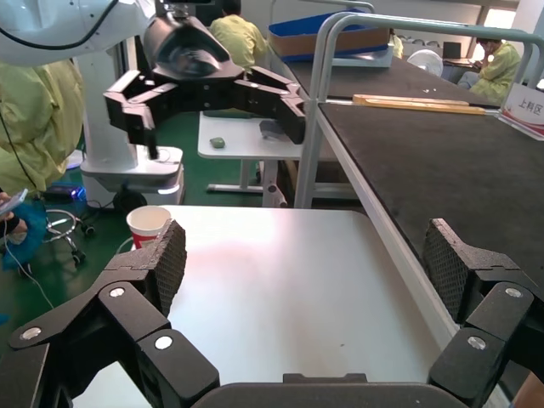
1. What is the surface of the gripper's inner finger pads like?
The pads are black and covered in a fine, bumpy grid-like texture.
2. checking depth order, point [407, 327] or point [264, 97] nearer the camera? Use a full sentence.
In this photo, of point [407, 327] and point [264, 97], the one closer to the camera is point [264, 97].
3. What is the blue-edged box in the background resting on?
It is resting on the dark-topped table or bench at the back.
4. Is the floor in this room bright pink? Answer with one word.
No
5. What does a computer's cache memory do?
It keeps frequently used data close to the processor so it can be fetched more quickly.
